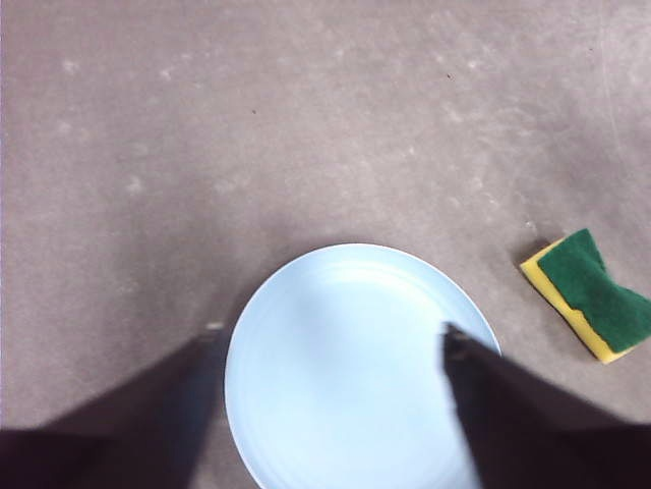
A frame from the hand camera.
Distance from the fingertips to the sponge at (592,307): 0.334m.
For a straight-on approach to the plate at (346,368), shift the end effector 0.008m to the right and 0.131m down.
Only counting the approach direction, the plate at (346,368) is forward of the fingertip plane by 0.180m.
